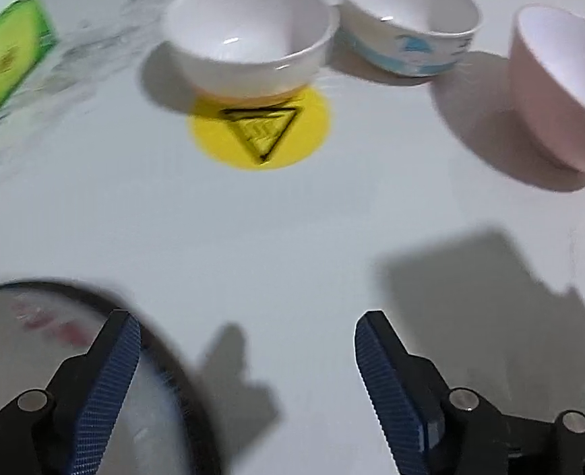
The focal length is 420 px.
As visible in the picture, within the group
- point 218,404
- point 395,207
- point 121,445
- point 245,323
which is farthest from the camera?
point 395,207

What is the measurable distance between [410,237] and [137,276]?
0.16 metres

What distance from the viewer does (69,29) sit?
336mm

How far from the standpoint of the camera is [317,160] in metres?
0.27

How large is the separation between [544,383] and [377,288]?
4.76 inches

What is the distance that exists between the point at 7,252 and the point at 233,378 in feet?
0.54

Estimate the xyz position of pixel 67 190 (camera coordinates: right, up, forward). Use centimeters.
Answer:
(-14.9, 3.0, 24.5)

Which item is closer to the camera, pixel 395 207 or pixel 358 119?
pixel 395 207

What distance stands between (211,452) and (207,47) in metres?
0.27

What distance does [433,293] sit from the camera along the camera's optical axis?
226 mm

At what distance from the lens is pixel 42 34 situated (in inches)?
11.59

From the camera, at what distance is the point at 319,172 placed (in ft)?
0.86

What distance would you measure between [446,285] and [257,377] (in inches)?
4.63

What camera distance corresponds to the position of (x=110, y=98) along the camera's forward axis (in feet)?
0.94

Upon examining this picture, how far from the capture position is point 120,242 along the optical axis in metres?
0.23

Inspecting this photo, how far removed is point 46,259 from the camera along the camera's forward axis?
0.22m

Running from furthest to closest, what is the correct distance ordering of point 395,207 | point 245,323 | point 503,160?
point 503,160 → point 395,207 → point 245,323

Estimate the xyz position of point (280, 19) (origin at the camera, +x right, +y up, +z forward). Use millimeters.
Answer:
(-6, 169, 290)

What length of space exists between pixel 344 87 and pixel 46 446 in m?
0.30

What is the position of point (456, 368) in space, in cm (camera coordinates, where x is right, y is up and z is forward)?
(9.0, -7.1, 20.6)

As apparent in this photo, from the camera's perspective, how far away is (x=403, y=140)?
0.28 meters

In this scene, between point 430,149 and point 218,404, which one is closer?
point 218,404
